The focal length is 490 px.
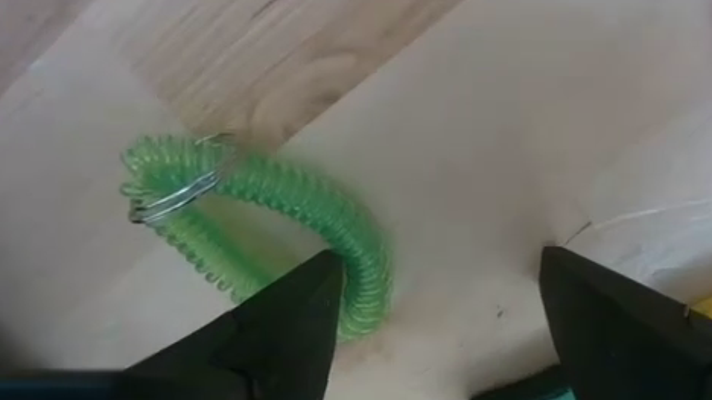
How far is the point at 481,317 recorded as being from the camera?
11.3 centimetres

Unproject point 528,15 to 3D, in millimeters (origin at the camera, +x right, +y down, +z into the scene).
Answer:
(32, -34, 87)

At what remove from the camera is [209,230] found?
110 mm

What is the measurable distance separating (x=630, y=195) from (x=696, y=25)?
0.035 m

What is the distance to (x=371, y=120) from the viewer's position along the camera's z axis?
0.322ft

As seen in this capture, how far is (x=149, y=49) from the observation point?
98 mm

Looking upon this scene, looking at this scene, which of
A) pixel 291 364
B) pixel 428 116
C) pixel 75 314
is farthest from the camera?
pixel 75 314

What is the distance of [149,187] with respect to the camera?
107mm

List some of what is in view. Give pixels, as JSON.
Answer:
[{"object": "green coiled band", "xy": [311, 200]}]

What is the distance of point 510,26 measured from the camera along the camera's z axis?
0.088 m

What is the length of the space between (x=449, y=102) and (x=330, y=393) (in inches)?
3.10

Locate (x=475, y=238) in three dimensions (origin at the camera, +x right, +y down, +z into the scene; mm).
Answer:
(26, 8, 106)

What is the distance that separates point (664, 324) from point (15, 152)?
0.126 metres

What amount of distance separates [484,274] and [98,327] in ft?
0.308

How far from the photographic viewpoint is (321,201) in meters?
0.103

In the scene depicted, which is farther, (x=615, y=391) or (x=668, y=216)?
(x=668, y=216)

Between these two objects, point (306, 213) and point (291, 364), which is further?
point (306, 213)

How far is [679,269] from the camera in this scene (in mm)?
103
